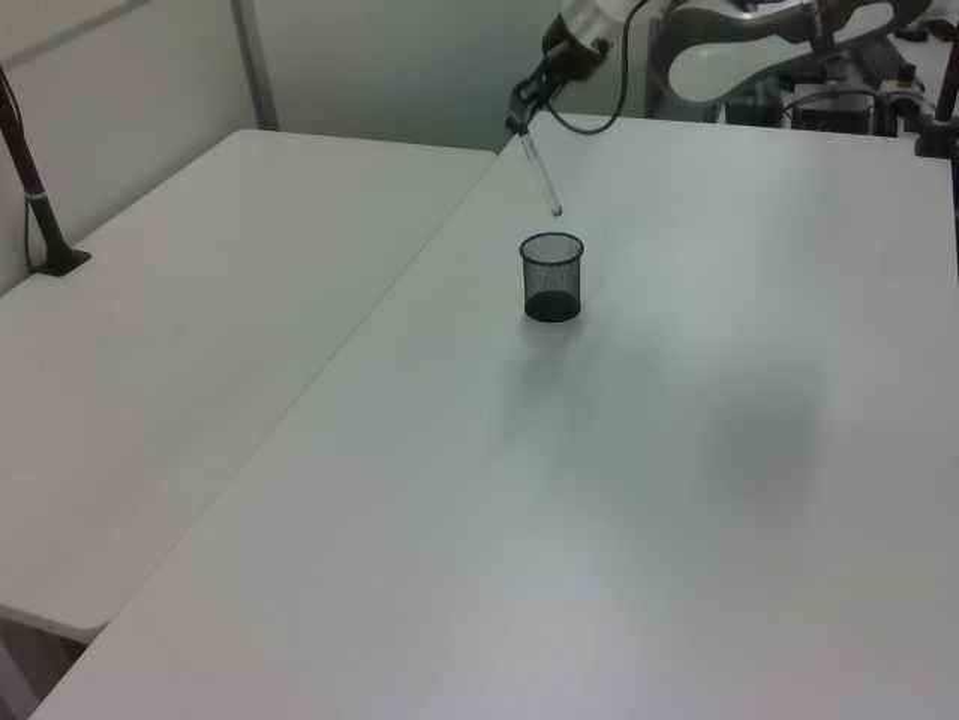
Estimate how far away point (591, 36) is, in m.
0.988
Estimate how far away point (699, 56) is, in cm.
88.1
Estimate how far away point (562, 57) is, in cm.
103.0
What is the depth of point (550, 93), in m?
1.089
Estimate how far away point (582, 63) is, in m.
1.030
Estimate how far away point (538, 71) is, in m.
1.059
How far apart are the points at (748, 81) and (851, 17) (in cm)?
10.8
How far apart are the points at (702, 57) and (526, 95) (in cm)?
24.2
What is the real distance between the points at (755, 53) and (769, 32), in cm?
2.3
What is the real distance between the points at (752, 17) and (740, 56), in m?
0.036
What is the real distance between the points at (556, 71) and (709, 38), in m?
0.218
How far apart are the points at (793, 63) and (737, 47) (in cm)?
5.9
